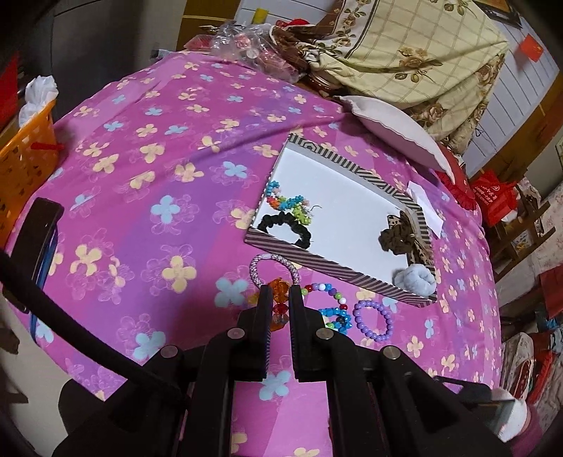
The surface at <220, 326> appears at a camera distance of 0.210 metres.
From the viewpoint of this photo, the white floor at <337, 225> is 0.338 metres away.
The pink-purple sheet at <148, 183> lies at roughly 0.251 metres from the camera.
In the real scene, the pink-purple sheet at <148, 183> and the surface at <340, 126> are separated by 0.516 metres, point to point.
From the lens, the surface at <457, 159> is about 0.895 metres away.
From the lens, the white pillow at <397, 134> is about 0.478 metres away.
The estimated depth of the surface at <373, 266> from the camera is 0.325 metres.
